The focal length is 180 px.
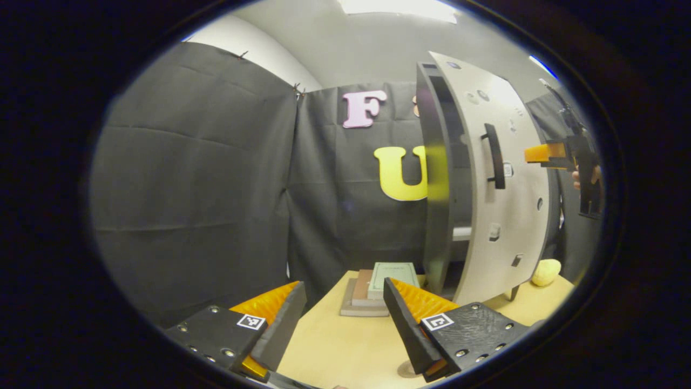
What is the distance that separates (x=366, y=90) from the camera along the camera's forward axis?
3.315ft

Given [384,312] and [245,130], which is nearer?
[384,312]

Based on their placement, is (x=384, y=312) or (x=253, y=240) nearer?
(x=384, y=312)

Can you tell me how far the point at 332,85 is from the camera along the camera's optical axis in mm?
2523

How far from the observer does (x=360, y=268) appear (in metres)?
0.884

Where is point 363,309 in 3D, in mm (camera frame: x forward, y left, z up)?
(481, -66, -445)

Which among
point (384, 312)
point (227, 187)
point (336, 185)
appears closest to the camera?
point (384, 312)

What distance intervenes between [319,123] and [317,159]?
0.301 meters

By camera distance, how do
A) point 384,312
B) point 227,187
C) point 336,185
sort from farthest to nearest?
point 336,185 > point 227,187 > point 384,312

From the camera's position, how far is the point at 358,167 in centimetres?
92.4

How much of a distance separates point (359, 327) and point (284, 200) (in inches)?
32.52

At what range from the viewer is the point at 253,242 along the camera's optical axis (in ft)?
2.408

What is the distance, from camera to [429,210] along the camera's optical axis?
649 mm

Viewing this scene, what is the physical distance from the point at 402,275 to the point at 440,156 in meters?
0.516

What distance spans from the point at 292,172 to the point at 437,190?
797 mm

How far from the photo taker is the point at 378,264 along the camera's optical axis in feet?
2.415

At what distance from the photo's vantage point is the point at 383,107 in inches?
37.81

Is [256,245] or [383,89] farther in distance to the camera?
[383,89]

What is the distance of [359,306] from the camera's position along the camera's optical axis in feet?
1.634

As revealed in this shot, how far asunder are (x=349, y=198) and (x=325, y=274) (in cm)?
54.1

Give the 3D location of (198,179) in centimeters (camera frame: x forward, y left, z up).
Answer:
(51.0, 59.5, 8.0)

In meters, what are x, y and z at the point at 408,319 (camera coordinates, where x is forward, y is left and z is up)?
(0.074, -0.039, -0.084)

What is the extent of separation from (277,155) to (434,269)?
99.5 cm
